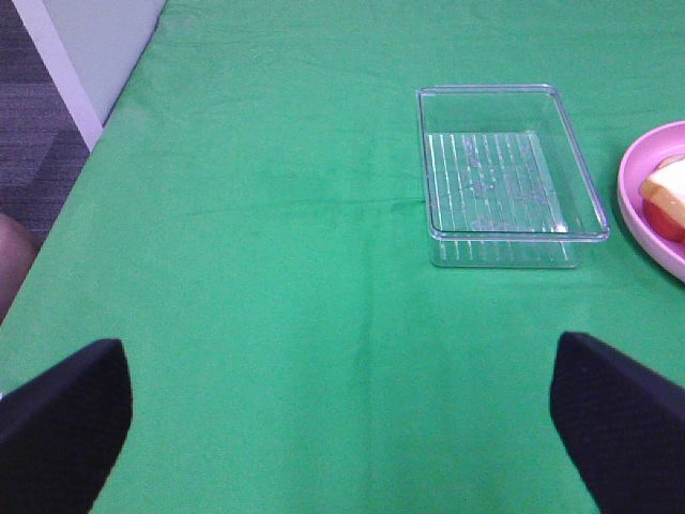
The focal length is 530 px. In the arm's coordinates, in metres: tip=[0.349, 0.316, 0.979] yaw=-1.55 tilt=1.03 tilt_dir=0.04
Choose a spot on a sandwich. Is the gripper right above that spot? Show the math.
Sandwich: at (668, 193)
Where the gripper would land: below the picture
Error right in the picture ≈ 0.274 m
Error up in the picture ≈ 0.253 m
Picture right, in the arm's axes = (cos(yaw), sin(yaw)) = (cos(-1.55), sin(-1.55)) = (0.021, -1.000)
Picture up, in the arm's axes = (-sin(yaw), cos(yaw)) = (1.000, 0.021)
Move = error right * picture right + error up * picture up = 0.274 * (0.021, -1.000) + 0.253 * (1.000, 0.021) = (0.259, -0.269) m
Goal = tip + move = (0.349, 0.316) + (0.259, -0.269) = (0.608, 0.047) m
Distance to move = sqrt(0.259^2 + (-0.269)^2) = 0.373 m
Lined up (within 0.02 m)? 0.373 >= 0.02, so no
